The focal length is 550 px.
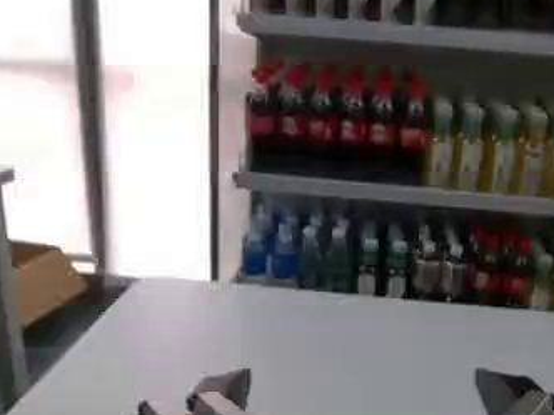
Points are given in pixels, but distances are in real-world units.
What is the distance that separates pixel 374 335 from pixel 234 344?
0.416ft

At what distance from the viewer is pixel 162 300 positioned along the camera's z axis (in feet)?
1.811

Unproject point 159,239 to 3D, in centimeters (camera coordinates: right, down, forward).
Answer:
(-43.8, 12.3, 213.6)

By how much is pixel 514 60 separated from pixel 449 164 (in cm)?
45.4

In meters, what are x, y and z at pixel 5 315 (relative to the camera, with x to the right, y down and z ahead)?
(-0.513, 0.209, 1.091)

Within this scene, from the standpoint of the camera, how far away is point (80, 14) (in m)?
1.914

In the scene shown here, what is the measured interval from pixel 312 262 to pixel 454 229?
0.398 meters

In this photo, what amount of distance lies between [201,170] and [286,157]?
0.743 m

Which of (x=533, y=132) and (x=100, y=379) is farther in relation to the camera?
(x=533, y=132)

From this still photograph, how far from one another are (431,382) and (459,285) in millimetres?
949

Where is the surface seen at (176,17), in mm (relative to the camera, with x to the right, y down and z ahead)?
(-325, -621, 1896)

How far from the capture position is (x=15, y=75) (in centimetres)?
206.2

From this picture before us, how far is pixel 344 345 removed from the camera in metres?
0.476

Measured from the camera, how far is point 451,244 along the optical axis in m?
1.337

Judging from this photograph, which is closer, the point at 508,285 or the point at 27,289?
the point at 508,285

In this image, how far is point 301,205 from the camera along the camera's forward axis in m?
1.537

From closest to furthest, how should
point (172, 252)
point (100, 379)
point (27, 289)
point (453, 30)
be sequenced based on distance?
point (100, 379), point (453, 30), point (27, 289), point (172, 252)

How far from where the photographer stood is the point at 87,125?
2.026 metres

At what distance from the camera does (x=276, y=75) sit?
1356 mm

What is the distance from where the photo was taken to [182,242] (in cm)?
212.2

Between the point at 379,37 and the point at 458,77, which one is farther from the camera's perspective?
the point at 458,77

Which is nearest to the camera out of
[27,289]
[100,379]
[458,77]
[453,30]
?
[100,379]

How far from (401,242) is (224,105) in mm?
550
